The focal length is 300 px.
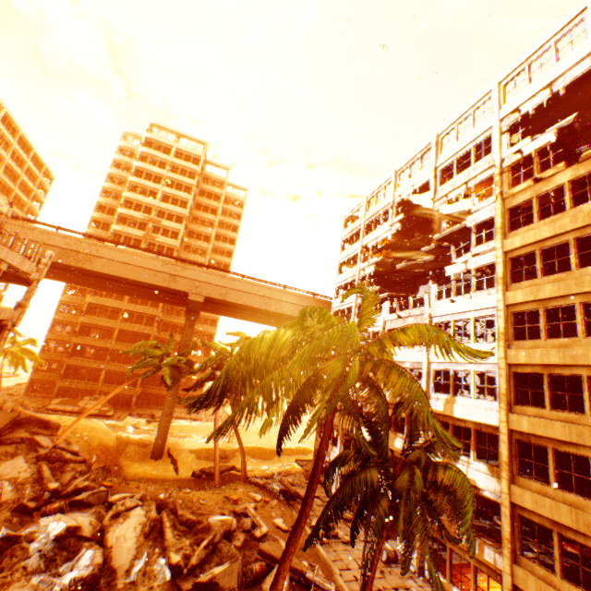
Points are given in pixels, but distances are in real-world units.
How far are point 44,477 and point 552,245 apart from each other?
29043mm

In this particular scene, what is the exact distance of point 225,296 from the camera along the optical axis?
110 ft

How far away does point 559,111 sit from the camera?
1764 cm

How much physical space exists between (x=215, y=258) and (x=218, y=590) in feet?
182

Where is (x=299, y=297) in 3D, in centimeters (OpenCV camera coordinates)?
(51, 28, 3641)

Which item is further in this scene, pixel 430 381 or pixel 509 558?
pixel 430 381

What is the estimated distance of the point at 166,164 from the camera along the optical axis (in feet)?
170

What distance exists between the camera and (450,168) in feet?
76.3

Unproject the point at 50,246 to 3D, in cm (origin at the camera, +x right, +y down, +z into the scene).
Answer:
(-2357, -475, 2841)

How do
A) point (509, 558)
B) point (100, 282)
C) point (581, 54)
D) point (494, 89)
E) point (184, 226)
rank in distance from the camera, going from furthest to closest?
point (184, 226) > point (100, 282) > point (494, 89) > point (581, 54) > point (509, 558)

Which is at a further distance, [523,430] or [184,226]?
[184,226]

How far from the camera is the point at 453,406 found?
16750 millimetres

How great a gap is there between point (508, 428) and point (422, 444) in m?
7.49

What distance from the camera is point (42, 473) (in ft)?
54.2

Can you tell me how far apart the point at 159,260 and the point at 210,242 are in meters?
26.3

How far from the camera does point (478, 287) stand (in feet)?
73.3

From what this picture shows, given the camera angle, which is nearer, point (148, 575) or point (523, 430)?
point (148, 575)

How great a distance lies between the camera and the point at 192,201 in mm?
53031

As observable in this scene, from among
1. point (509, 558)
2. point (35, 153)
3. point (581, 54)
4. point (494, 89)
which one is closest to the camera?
point (509, 558)

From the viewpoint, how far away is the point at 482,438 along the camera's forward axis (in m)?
19.5

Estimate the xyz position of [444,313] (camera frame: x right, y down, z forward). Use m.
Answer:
(9.55, 1.15, 18.92)

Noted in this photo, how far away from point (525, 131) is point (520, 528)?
22348 millimetres

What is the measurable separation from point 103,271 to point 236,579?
92.8ft
